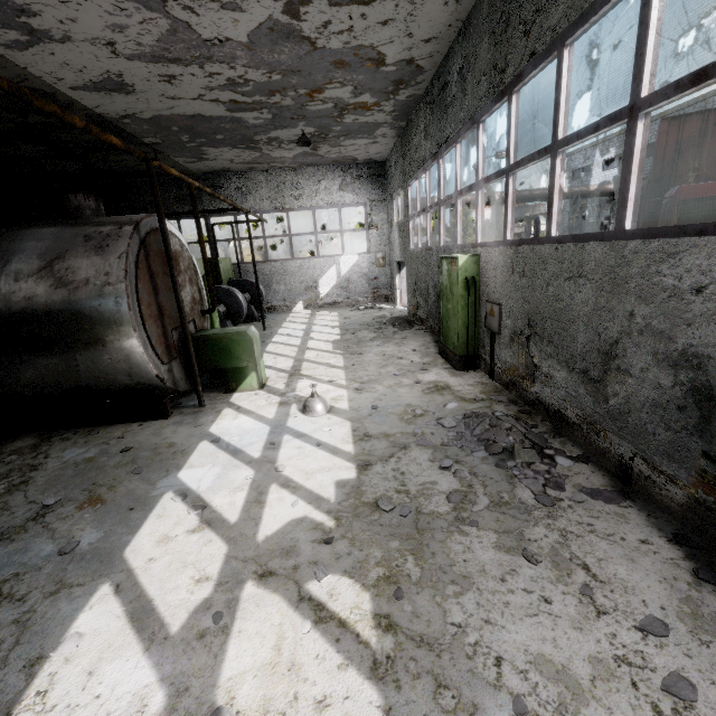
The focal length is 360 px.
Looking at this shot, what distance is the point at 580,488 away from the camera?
3.98m

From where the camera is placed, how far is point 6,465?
548cm

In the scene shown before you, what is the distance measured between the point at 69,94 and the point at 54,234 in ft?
17.4

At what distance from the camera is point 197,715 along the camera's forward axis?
225cm

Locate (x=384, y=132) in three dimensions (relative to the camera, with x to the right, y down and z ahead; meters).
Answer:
(0.98, -8.40, 13.34)

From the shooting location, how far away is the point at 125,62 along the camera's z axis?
7.51 metres

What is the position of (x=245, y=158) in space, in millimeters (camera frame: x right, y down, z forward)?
(-4767, -8467, 15180)

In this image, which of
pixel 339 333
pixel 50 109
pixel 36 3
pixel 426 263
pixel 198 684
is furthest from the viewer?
pixel 339 333

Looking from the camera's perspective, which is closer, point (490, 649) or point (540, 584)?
point (490, 649)

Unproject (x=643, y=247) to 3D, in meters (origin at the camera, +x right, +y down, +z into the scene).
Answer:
(2.80, -1.08, 3.50)

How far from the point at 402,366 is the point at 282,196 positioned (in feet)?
43.1

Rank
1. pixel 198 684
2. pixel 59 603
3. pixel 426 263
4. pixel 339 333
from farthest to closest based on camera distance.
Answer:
1. pixel 339 333
2. pixel 426 263
3. pixel 59 603
4. pixel 198 684

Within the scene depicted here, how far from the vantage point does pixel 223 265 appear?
16.1m

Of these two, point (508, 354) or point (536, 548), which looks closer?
point (536, 548)

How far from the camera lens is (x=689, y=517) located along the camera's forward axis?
329 centimetres

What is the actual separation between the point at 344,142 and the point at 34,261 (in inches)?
466

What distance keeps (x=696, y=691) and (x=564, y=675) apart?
2.36ft

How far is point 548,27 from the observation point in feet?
15.0

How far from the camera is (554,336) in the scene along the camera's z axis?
5094 mm

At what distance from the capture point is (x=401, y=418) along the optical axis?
5.95 meters

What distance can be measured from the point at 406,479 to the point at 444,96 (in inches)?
349

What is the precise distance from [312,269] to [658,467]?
674 inches

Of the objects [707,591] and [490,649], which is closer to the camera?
[490,649]
